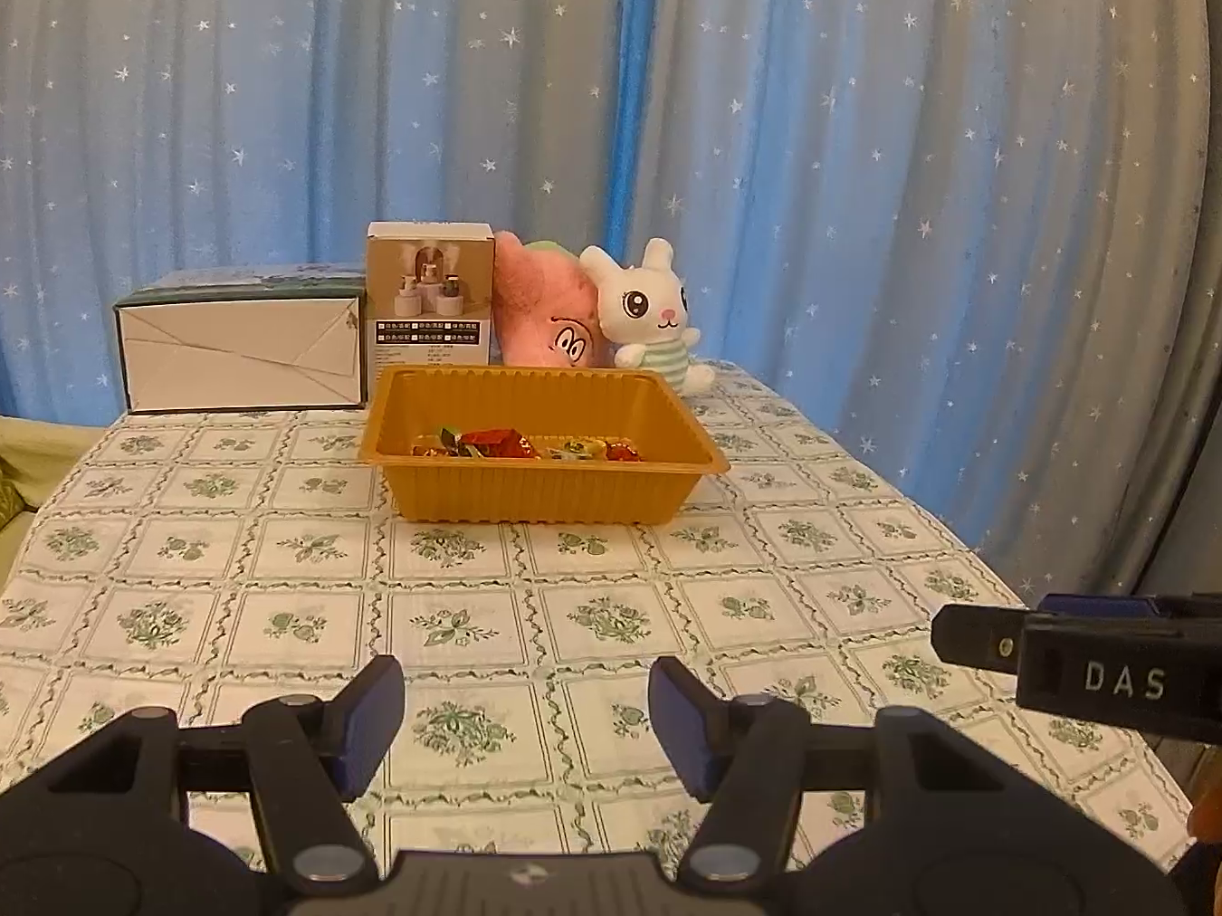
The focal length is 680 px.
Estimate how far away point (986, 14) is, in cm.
62.2
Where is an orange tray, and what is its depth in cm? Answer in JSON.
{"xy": [416, 400], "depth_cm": 64.2}
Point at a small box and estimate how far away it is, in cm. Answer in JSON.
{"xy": [215, 339], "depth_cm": 64.1}
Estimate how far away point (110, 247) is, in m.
0.965
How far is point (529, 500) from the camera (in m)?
0.507
